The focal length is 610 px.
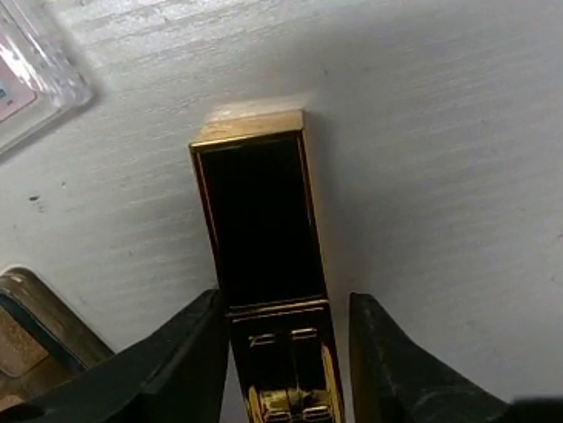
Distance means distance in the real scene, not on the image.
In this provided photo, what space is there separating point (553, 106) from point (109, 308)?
0.12 m

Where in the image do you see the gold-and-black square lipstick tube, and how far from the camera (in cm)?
(265, 219), 12.5 cm

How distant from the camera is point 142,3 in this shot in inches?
5.14

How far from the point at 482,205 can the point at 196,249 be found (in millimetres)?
69

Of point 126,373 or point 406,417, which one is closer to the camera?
point 406,417

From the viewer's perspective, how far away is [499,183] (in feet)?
0.46

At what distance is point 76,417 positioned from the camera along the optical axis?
7.2 cm

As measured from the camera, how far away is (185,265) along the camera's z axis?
14.8 centimetres

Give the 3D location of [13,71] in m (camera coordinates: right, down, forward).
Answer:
(-0.058, -0.030, 0.135)

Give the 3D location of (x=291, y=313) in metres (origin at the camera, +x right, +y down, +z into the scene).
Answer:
(0.002, 0.022, 0.130)

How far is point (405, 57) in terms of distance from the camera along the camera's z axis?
13.2 cm

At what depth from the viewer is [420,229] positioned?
144 mm

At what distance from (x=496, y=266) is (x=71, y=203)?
104mm

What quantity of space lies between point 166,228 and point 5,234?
0.128 feet

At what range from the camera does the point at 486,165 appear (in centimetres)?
13.9

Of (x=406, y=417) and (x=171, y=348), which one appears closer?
(x=406, y=417)

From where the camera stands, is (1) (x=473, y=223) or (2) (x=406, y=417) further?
(1) (x=473, y=223)

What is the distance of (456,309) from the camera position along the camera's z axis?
150 millimetres
